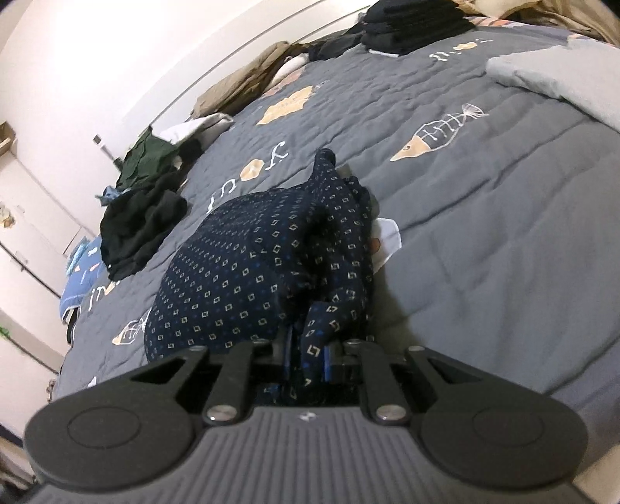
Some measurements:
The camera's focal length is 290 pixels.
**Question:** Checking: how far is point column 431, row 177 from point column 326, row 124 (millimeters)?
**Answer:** 306

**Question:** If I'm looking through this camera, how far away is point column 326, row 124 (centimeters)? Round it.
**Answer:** 49

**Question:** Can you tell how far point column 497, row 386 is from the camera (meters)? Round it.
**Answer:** 0.06

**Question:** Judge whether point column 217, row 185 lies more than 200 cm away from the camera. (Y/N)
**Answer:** N.

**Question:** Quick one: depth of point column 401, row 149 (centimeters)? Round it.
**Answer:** 31

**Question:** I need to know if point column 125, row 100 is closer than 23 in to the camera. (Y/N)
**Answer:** N.

